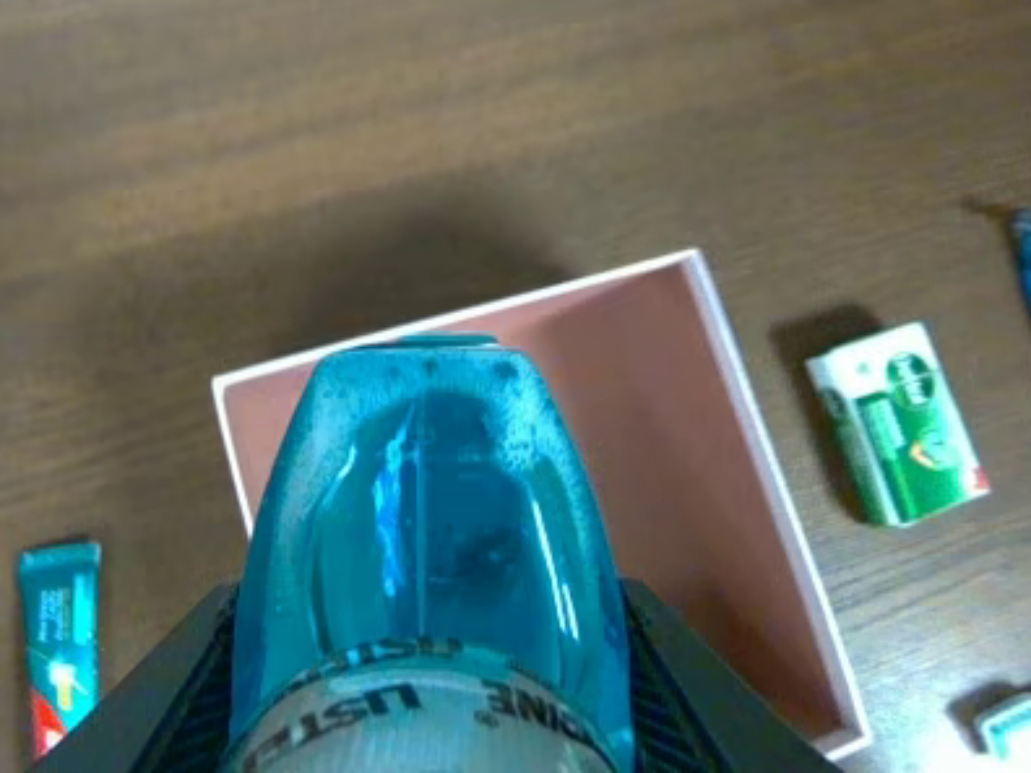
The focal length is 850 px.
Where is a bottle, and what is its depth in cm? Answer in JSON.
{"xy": [428, 607], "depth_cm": 7.3}
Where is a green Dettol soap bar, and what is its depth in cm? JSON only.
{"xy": [881, 378], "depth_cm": 40.3}
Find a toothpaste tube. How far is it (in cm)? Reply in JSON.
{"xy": [58, 568], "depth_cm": 35.3}
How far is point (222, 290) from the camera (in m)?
0.40
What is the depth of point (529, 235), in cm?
42.4
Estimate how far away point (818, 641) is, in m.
0.31
